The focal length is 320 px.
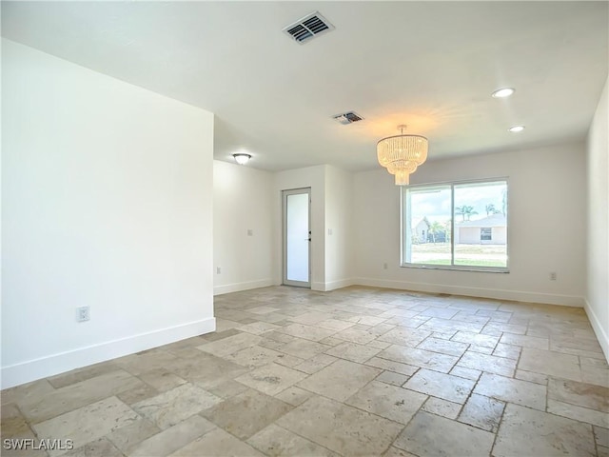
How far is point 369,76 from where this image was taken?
8.81 feet

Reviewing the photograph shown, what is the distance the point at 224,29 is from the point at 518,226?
5191 mm

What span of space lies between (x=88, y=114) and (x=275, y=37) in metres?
1.69

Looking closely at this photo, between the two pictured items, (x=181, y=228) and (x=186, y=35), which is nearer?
(x=186, y=35)

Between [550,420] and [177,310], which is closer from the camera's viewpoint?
[550,420]

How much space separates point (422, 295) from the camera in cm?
558

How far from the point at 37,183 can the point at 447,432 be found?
3179mm

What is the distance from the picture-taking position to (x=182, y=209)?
3258mm

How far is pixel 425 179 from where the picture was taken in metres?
6.01

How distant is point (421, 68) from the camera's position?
2549 mm

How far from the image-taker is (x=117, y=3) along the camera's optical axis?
185 centimetres

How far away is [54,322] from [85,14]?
7.08 ft

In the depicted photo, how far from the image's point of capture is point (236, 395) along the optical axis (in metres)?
2.12

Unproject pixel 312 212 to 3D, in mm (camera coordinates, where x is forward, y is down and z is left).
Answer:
(6250, -309, -159)

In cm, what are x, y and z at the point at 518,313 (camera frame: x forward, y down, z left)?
(429, 115, -289)

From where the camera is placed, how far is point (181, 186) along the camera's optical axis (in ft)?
10.7

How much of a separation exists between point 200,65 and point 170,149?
38.1 inches

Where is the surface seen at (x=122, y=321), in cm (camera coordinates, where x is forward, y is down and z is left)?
(280, 82, 161)

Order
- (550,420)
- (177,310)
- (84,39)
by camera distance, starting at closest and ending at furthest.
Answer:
(550,420), (84,39), (177,310)

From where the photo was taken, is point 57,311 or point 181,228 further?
point 181,228

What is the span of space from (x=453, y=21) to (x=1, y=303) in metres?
3.53

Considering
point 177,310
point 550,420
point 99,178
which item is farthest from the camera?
point 177,310

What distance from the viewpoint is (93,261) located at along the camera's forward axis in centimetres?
263
